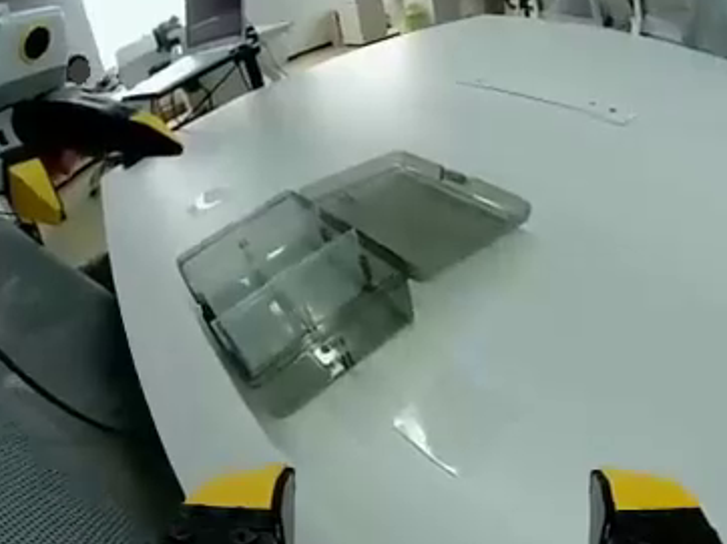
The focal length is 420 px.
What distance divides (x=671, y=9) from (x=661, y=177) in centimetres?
160.1

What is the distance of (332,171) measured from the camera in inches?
18.55

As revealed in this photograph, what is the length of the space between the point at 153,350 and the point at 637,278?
14.98 inches

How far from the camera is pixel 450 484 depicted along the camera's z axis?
0.625 ft

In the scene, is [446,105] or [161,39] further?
[161,39]

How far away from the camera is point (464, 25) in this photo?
1050 millimetres

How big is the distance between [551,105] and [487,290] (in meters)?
0.361

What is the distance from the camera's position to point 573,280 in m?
0.269

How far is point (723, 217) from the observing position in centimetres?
27.2

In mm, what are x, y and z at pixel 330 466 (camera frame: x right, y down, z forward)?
(-21, 106, 215)

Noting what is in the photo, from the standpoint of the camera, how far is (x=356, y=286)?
302 mm

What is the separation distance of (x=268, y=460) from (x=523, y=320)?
0.590 feet

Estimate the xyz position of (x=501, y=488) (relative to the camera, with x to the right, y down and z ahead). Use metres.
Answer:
(0.065, 0.107, 0.181)

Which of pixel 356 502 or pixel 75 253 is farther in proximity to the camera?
pixel 75 253

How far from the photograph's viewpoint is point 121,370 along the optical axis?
0.337 m

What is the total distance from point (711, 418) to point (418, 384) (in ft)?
0.576

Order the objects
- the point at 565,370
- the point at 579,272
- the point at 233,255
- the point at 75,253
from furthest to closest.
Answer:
the point at 75,253 > the point at 233,255 > the point at 579,272 > the point at 565,370

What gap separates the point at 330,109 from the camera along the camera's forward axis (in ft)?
2.125

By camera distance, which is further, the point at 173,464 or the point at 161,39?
the point at 161,39

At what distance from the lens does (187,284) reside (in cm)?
29.6

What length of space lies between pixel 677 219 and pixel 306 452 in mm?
338

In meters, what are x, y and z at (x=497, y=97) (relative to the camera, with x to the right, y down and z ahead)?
(0.184, -0.253, 0.550)

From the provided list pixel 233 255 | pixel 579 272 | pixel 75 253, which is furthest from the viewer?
pixel 75 253
